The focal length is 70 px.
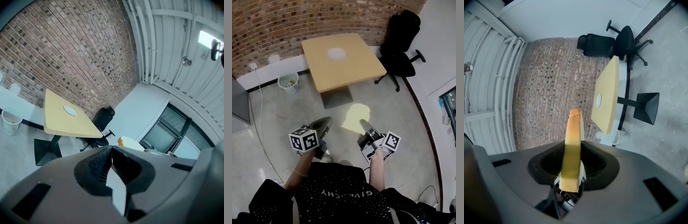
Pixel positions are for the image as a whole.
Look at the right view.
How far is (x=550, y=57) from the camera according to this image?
1134mm

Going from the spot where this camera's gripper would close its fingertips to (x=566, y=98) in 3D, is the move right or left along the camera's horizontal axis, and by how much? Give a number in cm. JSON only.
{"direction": "left", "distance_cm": 17.9}

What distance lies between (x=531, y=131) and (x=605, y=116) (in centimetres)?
164.0

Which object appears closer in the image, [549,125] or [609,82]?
[609,82]

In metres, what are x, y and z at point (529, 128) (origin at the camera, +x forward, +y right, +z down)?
(1.385, -1.117, 0.395)

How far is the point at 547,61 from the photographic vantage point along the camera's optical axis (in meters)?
1.153

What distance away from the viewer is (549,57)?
1134 millimetres

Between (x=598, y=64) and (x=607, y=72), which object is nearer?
(x=607, y=72)

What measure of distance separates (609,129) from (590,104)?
84.4cm

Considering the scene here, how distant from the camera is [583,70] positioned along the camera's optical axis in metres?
1.166

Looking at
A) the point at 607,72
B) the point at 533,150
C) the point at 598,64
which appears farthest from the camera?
the point at 598,64

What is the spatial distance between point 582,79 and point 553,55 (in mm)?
856

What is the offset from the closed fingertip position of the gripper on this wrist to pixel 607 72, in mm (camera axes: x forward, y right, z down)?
(464, 328, -445)

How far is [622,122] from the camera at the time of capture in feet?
4.004

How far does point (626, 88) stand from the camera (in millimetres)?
1132

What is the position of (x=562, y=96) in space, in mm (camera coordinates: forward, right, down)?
(1252, -251, -294)

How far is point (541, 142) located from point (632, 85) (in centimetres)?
235.8

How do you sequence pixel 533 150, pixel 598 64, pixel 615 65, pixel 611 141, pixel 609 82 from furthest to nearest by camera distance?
1. pixel 611 141
2. pixel 598 64
3. pixel 609 82
4. pixel 615 65
5. pixel 533 150

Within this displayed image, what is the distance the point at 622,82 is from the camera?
1122mm

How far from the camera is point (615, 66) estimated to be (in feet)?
1.337

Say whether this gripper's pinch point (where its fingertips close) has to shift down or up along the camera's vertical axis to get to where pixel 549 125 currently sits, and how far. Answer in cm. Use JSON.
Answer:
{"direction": "down", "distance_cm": 22.9}

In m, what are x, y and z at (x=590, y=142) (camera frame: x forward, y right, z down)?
(0.096, 0.022, 0.047)

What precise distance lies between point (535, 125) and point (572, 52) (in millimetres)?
1806

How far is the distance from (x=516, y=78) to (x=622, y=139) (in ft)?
8.938

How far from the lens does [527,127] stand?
1386 millimetres

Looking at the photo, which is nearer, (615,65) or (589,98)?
(615,65)

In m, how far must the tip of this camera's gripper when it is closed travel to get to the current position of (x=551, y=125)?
1.359
